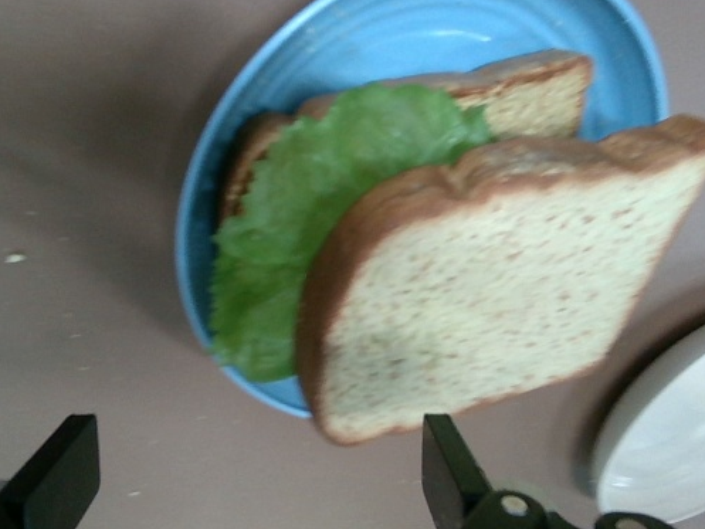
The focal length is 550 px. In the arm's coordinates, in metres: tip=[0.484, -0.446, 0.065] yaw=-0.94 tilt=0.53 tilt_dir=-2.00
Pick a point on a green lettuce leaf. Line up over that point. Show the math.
Green lettuce leaf: at (305, 197)
Going straight down, the gripper lands at: (246, 369)
Offset right in the image: about 0.024 m
Offset up in the image: about 0.055 m
Image right, in the arm's axes = (cos(yaw), sin(yaw)) = (cos(-0.94), sin(-0.94)) = (0.590, -0.808)
Image up, in the arm's axes = (-sin(yaw), cos(yaw)) = (0.808, 0.590)
Move = offset right * image right + offset up * image up = 0.024 * (0.590, -0.808) + 0.055 * (0.808, 0.590) = (0.059, 0.013) m
Goal = tip + move = (0.484, -0.446) + (0.059, 0.013) = (0.543, -0.433) m
Distance to move = sqrt(0.059^2 + 0.013^2) = 0.060 m
Lined up to begin with (within 0.02 m)? 0.060 >= 0.02, so no
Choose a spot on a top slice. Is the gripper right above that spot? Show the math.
Top slice: at (490, 281)
Going straight down, the gripper lands at: (246, 369)
Offset right in the image: about 0.073 m
Offset up in the image: about 0.034 m
Image right, in the arm's axes = (cos(yaw), sin(yaw)) = (cos(-0.94), sin(-0.94)) = (0.590, -0.808)
Image up, in the arm's axes = (-sin(yaw), cos(yaw)) = (0.808, 0.590)
Move = offset right * image right + offset up * image up = 0.073 * (0.590, -0.808) + 0.034 * (0.808, 0.590) = (0.071, -0.039) m
Goal = tip + move = (0.484, -0.446) + (0.071, -0.039) = (0.555, -0.485) m
Distance to move = sqrt(0.071^2 + (-0.039)^2) = 0.081 m
Lined up (within 0.02 m)? 0.081 >= 0.02, so no
